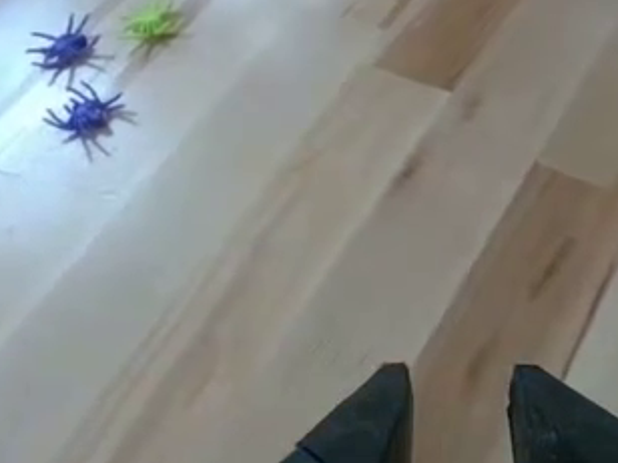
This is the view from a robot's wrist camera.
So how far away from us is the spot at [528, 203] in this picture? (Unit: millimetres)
225mm
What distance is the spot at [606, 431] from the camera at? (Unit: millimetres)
72mm
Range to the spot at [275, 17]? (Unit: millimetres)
312mm
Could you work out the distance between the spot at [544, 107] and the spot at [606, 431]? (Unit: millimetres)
197mm
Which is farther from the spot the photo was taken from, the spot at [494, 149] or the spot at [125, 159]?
the spot at [125, 159]
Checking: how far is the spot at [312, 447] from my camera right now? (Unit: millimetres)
73mm
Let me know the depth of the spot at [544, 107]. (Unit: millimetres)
247mm
